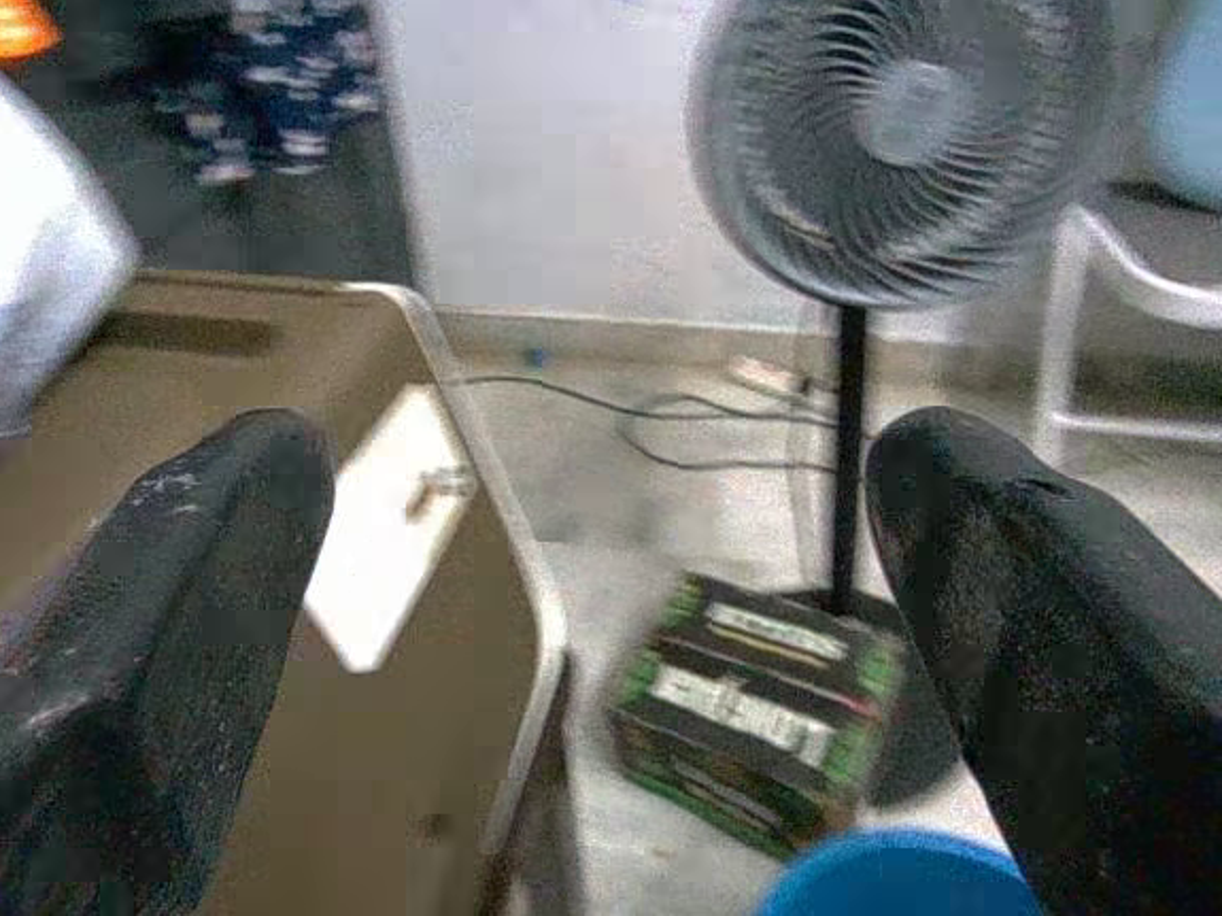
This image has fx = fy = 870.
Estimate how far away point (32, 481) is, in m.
0.272
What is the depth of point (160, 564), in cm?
6.5
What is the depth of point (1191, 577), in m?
0.066
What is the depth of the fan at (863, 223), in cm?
57.1
